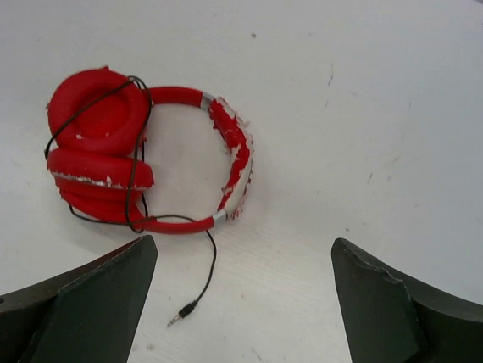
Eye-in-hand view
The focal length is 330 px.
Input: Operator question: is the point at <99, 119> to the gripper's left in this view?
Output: Yes
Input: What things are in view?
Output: A pair of red headphones with a black cable lies on a white surface, with two black gripper fingers at the bottom edge.
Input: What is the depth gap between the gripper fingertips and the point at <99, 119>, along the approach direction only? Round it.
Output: 18 cm
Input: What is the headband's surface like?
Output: Worn and peeling, with pale patches
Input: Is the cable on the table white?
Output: No, the cable is black.
